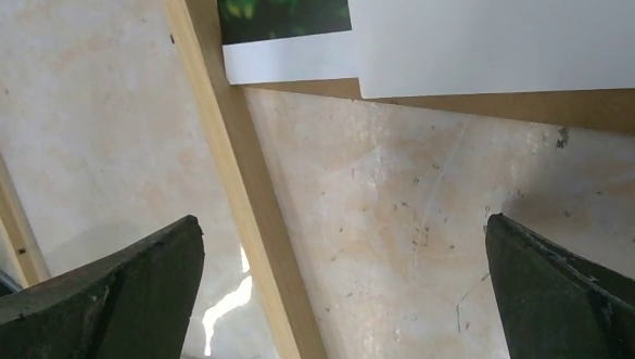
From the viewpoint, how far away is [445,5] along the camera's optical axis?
136 mm

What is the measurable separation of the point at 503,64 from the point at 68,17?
252 millimetres

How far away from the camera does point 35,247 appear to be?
17.09 inches

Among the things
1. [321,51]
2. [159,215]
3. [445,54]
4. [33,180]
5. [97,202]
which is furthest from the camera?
[33,180]

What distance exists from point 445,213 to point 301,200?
6.7cm

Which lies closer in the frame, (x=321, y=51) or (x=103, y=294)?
(x=103, y=294)

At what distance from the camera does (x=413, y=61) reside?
0.490ft

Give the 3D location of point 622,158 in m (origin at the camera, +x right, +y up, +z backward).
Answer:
(0.083, 0.006, -0.121)

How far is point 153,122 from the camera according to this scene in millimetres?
257

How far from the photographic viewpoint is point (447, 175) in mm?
157

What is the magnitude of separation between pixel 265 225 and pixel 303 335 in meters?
0.055

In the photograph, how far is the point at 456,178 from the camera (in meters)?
0.155

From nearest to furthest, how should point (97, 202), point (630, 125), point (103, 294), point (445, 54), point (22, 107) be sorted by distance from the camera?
1. point (103, 294)
2. point (630, 125)
3. point (445, 54)
4. point (97, 202)
5. point (22, 107)

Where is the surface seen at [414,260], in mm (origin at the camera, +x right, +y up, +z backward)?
(37, -31, -178)

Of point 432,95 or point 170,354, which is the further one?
point 432,95

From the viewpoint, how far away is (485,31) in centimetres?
13.2

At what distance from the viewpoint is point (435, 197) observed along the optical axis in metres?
0.163

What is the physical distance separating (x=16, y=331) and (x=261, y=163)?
0.144 meters

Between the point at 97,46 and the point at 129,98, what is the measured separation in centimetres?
3.6

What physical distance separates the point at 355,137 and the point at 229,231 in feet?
0.330

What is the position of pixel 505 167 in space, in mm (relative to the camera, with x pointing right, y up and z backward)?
(59, 4, -143)

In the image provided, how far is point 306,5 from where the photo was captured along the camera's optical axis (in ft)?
0.551

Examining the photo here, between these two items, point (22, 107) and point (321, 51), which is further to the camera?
point (22, 107)
